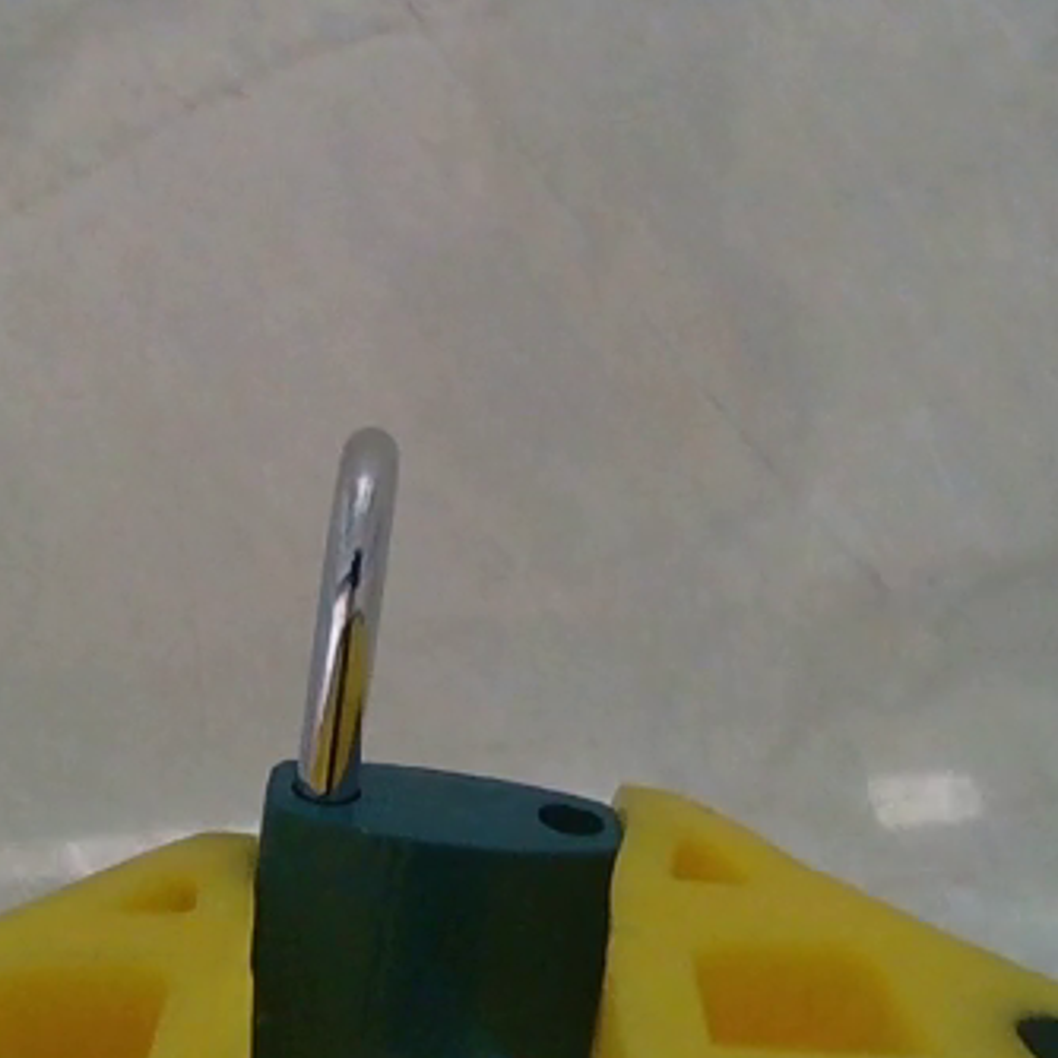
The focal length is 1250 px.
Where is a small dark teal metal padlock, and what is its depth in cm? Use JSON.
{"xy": [429, 939], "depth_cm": 7.4}
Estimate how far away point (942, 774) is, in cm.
15.4
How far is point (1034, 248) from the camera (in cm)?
13.5
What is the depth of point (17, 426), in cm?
16.0
